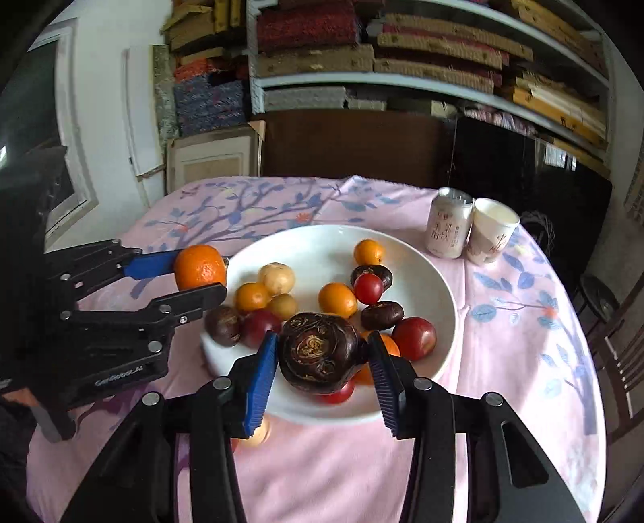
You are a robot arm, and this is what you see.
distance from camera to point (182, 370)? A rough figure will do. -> About 0.21 m
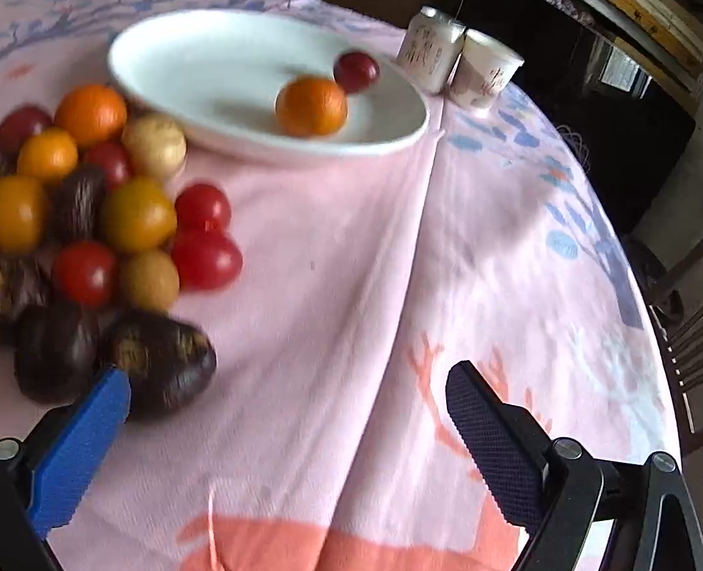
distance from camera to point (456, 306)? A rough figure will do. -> About 0.21 m
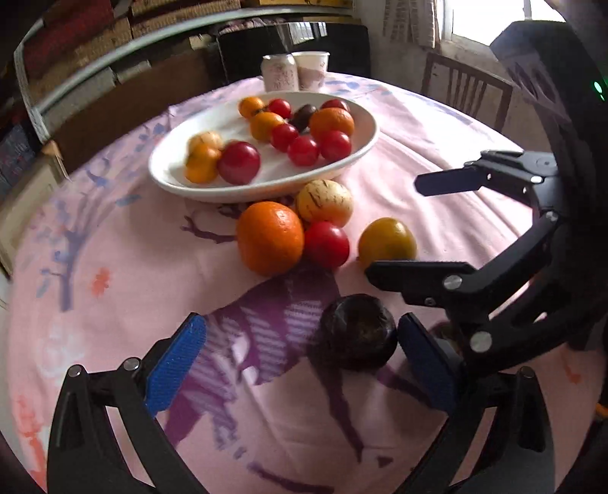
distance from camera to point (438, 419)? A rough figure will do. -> About 0.09 m
